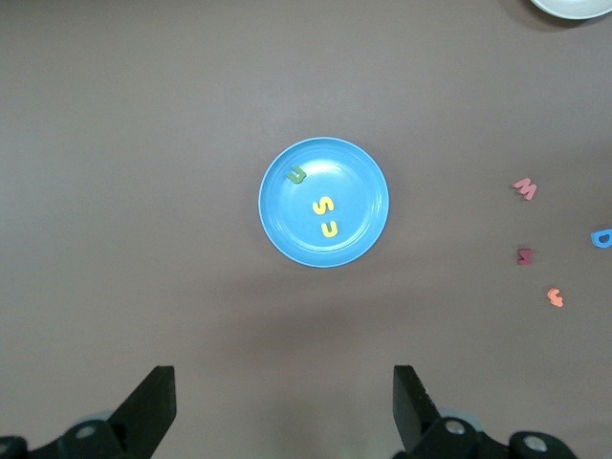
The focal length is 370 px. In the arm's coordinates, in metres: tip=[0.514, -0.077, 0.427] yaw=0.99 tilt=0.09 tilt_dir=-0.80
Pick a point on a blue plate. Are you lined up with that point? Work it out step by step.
Blue plate: pixel (323, 193)
Where the gripper would land: (307, 226)
Gap right in the picture ≈ 0.026 m
Gap up in the picture ≈ 0.052 m
Picture right, in the arm's axes = (cos(yaw), sin(yaw)) = (cos(0.99), sin(0.99)) = (0.549, 0.836)
Picture up, in the arm's axes = (-sin(yaw), cos(yaw)) = (-0.836, 0.549)
Move = gap right × picture right + gap up × picture up = 0.026 × (0.549, 0.836) + 0.052 × (-0.836, 0.549) = (-0.029, 0.050) m
Goal = tip + move = (0.514, -0.077) + (-0.029, 0.050) = (0.485, -0.027) m
Distance to move = √((-0.029)² + 0.050²) = 0.058 m
Lined up (within 0.02 m)? 0.058 ≥ 0.02, so no
